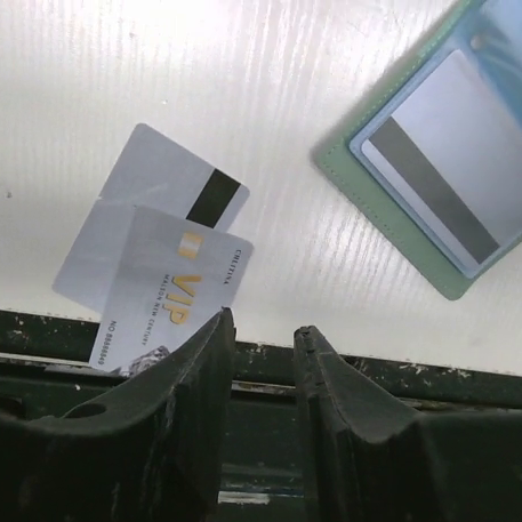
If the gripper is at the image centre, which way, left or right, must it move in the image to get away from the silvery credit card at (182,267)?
Right
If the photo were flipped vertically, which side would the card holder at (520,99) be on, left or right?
Right
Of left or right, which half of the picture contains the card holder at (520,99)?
Right
